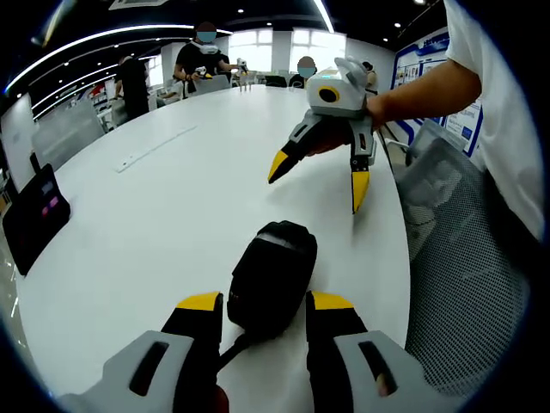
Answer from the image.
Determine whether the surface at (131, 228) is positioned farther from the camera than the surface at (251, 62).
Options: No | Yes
No
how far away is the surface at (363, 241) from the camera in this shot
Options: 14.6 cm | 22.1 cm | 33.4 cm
22.1 cm
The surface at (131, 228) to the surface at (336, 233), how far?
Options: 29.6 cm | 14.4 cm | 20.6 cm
29.6 cm
